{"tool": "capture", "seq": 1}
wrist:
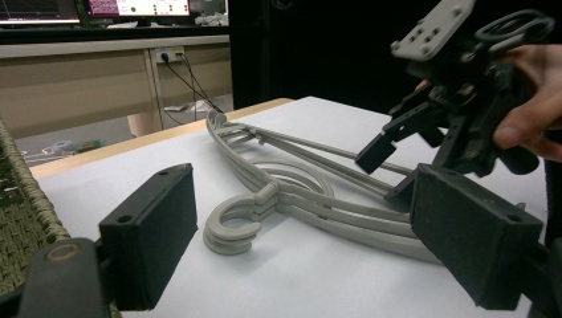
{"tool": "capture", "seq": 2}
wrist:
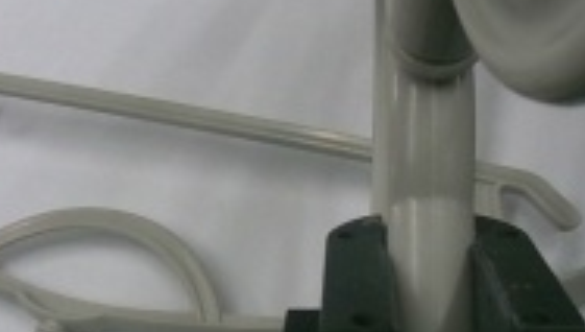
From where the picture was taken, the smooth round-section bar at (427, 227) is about 3.9 inches away.
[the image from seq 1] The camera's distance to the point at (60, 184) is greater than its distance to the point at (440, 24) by 6.1 inches.
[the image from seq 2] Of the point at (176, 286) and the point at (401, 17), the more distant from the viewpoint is the point at (176, 286).
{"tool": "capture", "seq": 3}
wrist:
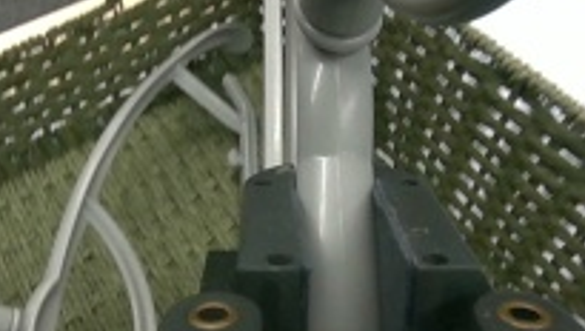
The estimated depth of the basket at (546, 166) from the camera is 9.2 inches.
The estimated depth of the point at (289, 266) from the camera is 3.1 inches.
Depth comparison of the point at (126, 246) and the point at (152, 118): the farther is the point at (152, 118).
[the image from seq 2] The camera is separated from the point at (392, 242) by 4.0 inches.
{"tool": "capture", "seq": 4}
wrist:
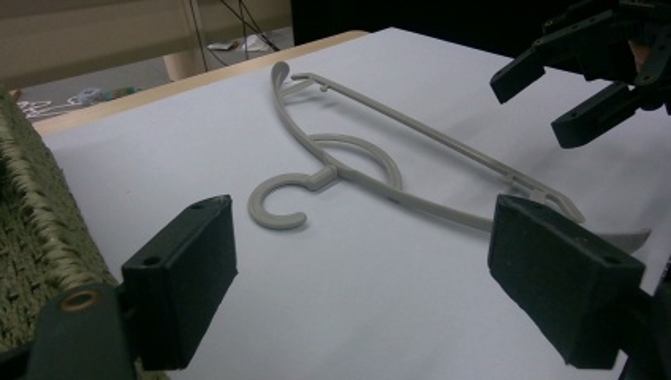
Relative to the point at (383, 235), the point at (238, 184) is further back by 1.7 inches.
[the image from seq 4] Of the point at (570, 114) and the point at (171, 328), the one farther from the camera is the point at (570, 114).
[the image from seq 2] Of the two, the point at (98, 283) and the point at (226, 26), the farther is the point at (226, 26).
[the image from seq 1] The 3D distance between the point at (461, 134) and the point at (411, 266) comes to 5.0 inches.
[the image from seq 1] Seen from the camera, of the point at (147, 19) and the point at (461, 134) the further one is the point at (147, 19).
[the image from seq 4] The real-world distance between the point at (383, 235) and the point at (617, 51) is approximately 8.3 inches.
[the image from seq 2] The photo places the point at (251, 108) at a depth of 13.0 inches.
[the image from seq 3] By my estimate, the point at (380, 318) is 3.6 inches from the camera.
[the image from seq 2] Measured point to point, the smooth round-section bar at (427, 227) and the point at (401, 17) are 1.2 inches apart.
